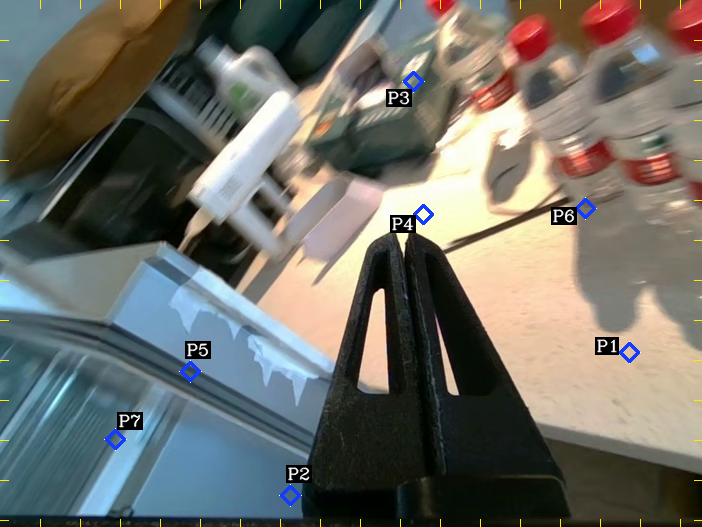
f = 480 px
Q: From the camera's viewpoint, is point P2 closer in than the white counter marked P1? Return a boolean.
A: false
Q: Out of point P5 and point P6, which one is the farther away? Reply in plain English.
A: Point P6, by depth.
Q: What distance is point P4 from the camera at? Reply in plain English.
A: 674 millimetres.
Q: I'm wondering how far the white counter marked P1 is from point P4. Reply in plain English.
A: Somewhere around 336 millimetres.
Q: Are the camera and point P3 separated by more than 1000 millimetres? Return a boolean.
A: false
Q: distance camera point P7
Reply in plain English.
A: Point P7 sits about 860 millimetres away.
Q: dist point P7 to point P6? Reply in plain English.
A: Just about 842 millimetres.
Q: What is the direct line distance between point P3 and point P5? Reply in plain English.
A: Just about 583 millimetres.
